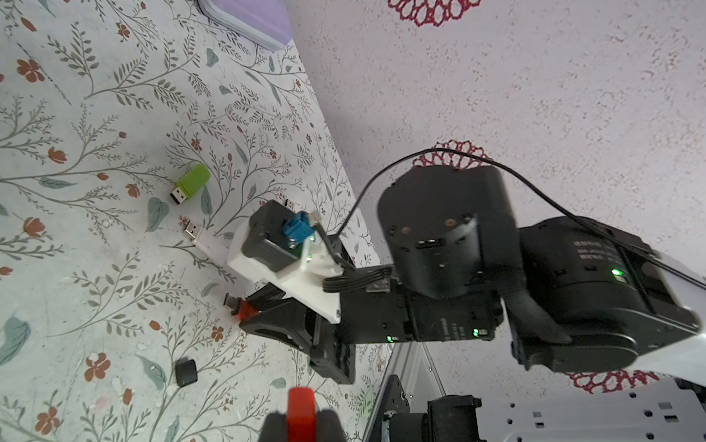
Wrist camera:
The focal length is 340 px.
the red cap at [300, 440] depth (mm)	81
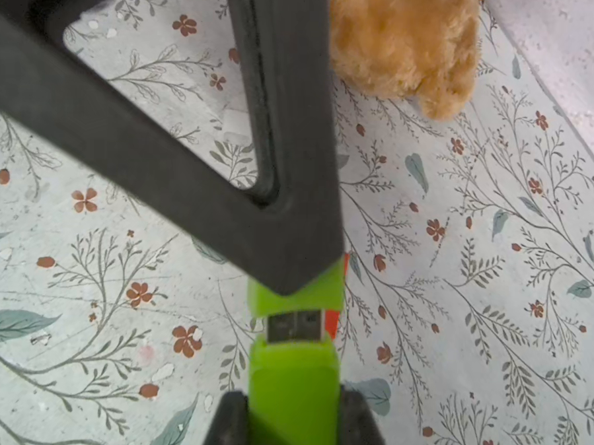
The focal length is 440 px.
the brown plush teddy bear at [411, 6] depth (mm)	275
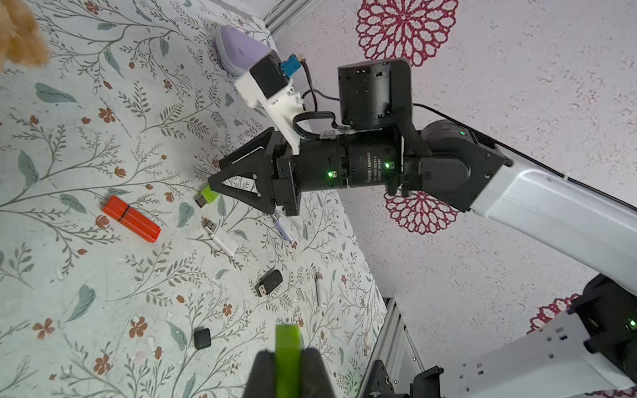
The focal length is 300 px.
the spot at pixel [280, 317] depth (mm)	415
